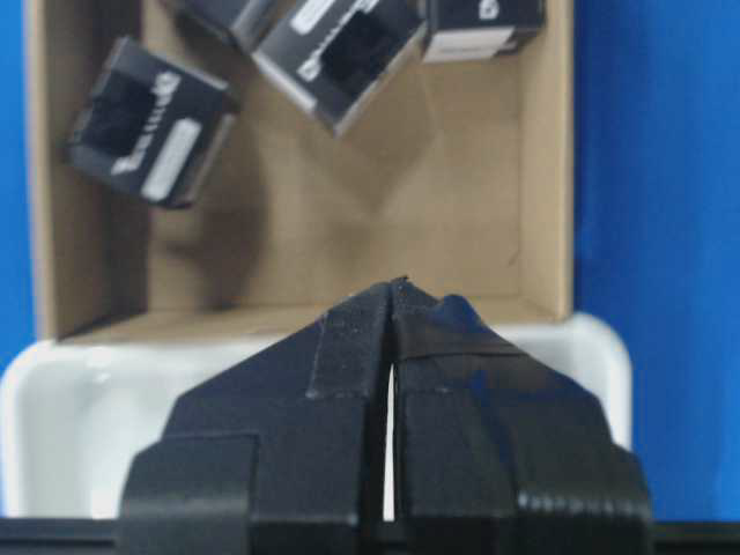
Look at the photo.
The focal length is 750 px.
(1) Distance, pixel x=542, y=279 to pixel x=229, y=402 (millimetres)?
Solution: Roughly 273 mm.
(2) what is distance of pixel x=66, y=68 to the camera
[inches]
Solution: It's about 12.6 in away.
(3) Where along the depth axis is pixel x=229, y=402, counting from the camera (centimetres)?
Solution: It's 8.7 cm away.
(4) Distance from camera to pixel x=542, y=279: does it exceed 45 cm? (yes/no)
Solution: no
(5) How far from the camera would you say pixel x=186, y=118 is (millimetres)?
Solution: Its depth is about 319 mm.
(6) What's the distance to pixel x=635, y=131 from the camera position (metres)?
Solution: Roughly 0.377 m from the viewpoint.
